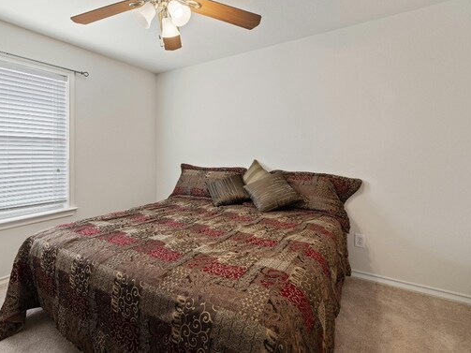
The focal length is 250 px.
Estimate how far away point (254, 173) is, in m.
2.770
